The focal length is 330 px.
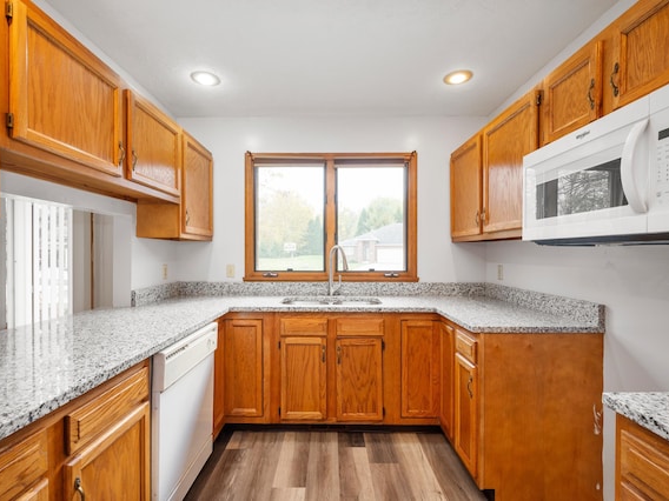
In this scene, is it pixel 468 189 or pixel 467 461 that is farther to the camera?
pixel 468 189

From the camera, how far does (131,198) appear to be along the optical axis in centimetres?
219

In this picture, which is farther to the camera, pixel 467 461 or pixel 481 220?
pixel 481 220

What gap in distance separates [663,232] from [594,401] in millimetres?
1105

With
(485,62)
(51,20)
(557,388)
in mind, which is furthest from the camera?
(485,62)

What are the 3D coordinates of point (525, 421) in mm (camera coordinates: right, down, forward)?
(948, 851, 1681)

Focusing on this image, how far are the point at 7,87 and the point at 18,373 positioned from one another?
907mm

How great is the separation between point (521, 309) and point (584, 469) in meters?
0.88

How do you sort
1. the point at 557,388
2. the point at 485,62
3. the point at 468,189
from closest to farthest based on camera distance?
the point at 557,388
the point at 485,62
the point at 468,189

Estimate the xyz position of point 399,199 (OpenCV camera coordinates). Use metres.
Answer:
(0.57, -0.45, 2.96)

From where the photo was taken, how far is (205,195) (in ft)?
8.80

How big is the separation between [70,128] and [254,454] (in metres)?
2.00

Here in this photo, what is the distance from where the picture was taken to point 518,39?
1874 millimetres

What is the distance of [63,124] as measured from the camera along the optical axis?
1257 mm

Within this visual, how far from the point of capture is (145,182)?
5.96ft

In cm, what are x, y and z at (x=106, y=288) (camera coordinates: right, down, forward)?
(-155, 26, 223)

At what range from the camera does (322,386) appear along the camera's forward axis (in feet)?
7.58

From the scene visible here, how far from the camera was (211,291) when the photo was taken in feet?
9.28

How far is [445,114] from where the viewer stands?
2.85 metres

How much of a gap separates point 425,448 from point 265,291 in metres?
1.65

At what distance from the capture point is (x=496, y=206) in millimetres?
2113

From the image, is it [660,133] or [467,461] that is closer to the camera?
[660,133]

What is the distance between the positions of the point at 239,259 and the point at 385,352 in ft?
4.71
